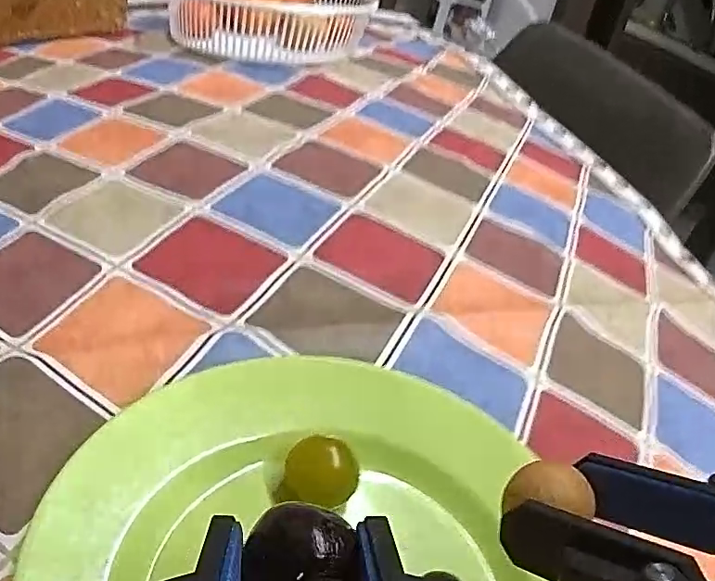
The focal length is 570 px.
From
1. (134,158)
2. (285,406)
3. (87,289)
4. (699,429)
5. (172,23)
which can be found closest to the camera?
(285,406)

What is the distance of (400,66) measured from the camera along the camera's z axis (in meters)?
0.684

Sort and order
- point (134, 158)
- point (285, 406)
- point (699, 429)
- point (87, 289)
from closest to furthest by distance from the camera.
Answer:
point (285, 406) → point (87, 289) → point (699, 429) → point (134, 158)

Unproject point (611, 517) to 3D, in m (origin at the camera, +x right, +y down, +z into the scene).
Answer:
(0.074, 0.061, 0.141)

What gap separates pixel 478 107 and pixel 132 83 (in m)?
0.371

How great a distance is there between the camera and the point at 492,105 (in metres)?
0.647

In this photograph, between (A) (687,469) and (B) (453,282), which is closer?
(A) (687,469)

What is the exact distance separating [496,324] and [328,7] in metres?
0.400

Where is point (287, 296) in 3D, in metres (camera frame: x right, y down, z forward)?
(-0.037, 0.003, 0.300)

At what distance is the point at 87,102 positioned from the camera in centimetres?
44.8

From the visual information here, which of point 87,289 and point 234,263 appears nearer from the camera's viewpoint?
point 87,289

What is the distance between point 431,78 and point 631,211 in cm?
29.2

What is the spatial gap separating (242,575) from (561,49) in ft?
2.457

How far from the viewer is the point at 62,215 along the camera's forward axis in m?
0.317

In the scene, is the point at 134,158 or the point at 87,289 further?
the point at 134,158

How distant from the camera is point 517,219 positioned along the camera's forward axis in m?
0.432

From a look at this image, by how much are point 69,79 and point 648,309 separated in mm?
552

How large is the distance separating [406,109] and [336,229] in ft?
0.831

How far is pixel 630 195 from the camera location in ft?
1.767

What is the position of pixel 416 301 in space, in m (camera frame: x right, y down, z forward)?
(0.034, 0.006, 0.322)

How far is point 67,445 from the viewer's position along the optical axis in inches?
7.99

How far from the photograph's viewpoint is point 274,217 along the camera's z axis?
0.356 meters

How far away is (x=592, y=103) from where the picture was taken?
0.624 m
